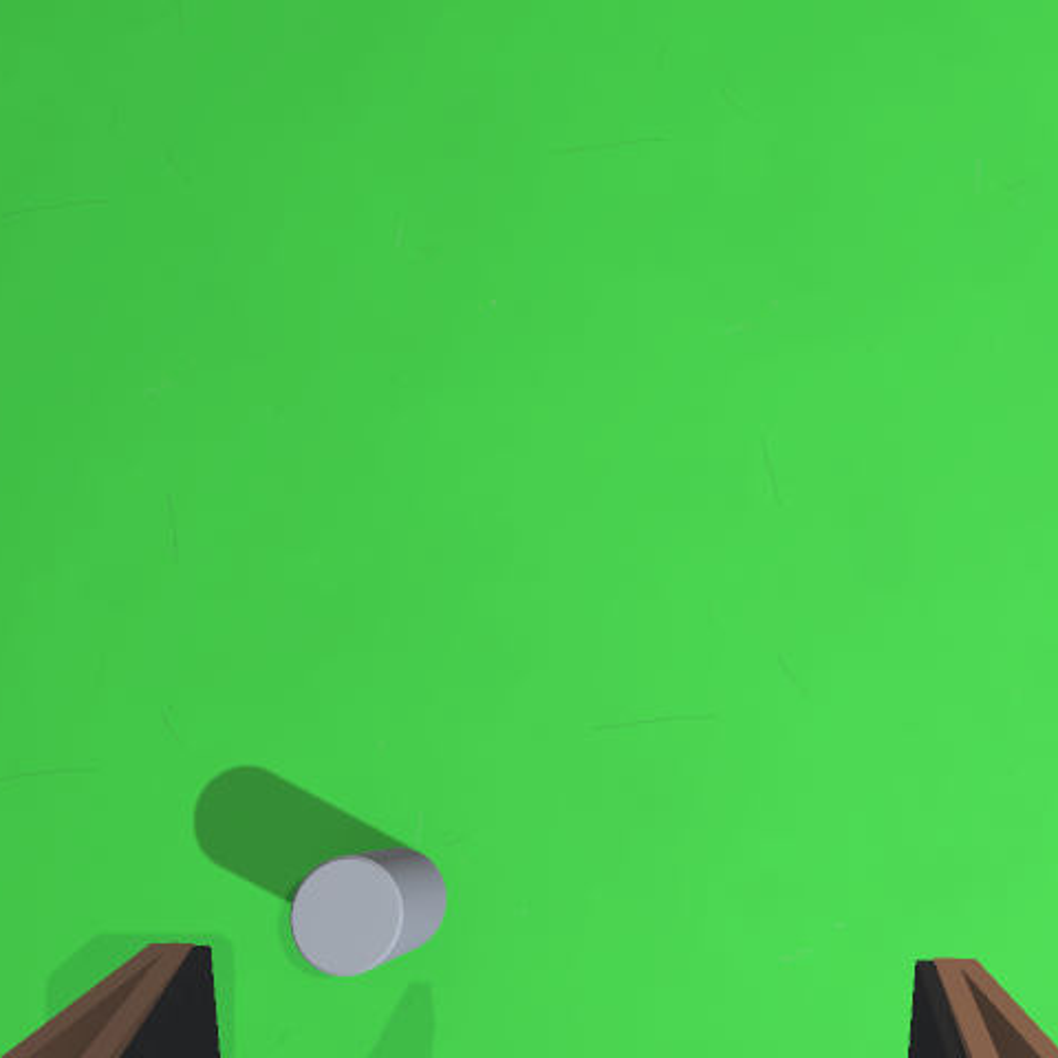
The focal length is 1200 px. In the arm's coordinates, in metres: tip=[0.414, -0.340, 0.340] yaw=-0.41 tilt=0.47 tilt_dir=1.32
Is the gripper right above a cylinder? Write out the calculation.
Cylinder: pixel (366, 909)
Where the gripper would land: (705, 852)
Offset right in the picture ~ -0.084 m
Offset up in the picture ~ -0.014 m
Picture right, in the arm's axes = (cos(yaw), sin(yaw)) = (cos(-0.41), sin(-0.41)) = (0.917, -0.399)
Picture up, in the arm's axes = (-sin(yaw), cos(yaw)) = (0.399, 0.917)
Move = offset right * picture right + offset up * picture up = -0.084 * (0.917, -0.399) + (-0.014) * (0.399, 0.917) = (-0.083, 0.021) m
Target = tip + move = (0.414, -0.340) + (-0.083, 0.021) = (0.331, -0.319) m
Distance to move = sqrt((-0.083)**2 + 0.021**2) = 0.086 m
Lined up (within 0.02 m)? 0.086 >= 0.02, so no
